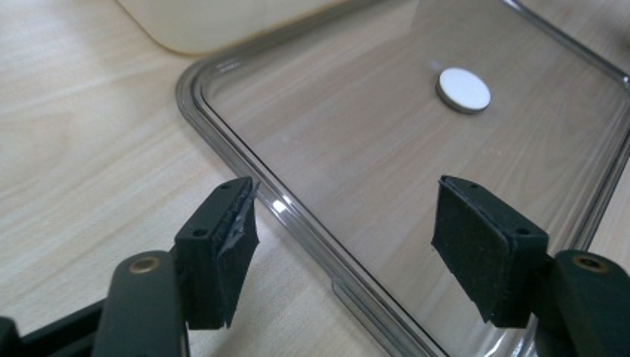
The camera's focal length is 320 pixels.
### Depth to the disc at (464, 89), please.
About 211 mm.

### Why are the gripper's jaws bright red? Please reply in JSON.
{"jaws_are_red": false, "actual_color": "black", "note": "The gripper's jaws are black, not bright red."}

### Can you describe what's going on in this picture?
Two black gripper jaws reach in from the bottom of the view over a light wood-grain surface. A clear plastic tray or lid lies on that surface, with a small round white-topped object on it. Part of a pale, cream-coloured item shows at the top left.

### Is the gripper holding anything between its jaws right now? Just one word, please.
No

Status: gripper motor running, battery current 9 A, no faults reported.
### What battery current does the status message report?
9 A

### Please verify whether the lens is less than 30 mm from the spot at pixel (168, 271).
No.

